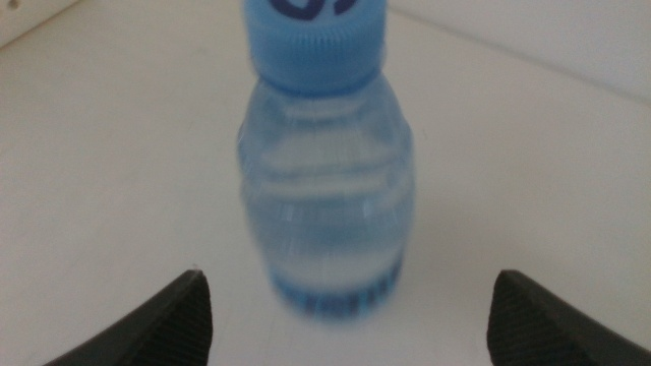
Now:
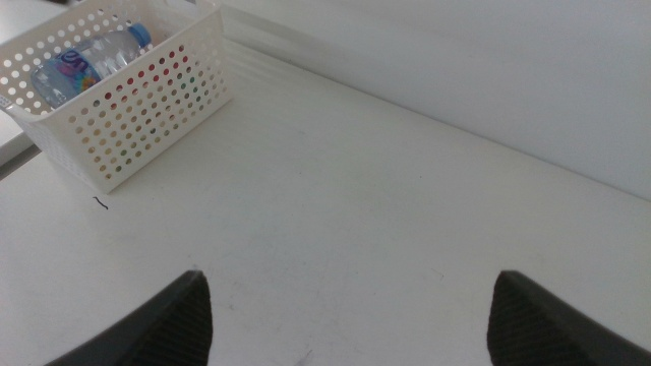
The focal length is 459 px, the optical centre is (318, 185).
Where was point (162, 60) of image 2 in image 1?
out of view
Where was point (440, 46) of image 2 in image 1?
out of view
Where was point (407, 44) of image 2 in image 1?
out of view
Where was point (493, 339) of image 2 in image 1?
on the gripper
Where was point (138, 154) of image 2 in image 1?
out of view
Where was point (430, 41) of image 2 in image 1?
out of view
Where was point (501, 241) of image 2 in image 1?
[602, 276]
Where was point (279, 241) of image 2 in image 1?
[123, 278]
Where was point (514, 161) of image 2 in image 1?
[599, 107]
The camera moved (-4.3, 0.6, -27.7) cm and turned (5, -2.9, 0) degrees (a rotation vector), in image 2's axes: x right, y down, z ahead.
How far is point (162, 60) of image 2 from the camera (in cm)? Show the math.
Match in image 1: out of view, so can't triangulate
Depth by eye ≈ 53.7 cm
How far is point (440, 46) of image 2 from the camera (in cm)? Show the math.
Match in image 1: out of view, so can't triangulate
Depth by eye ≈ 55.2 cm
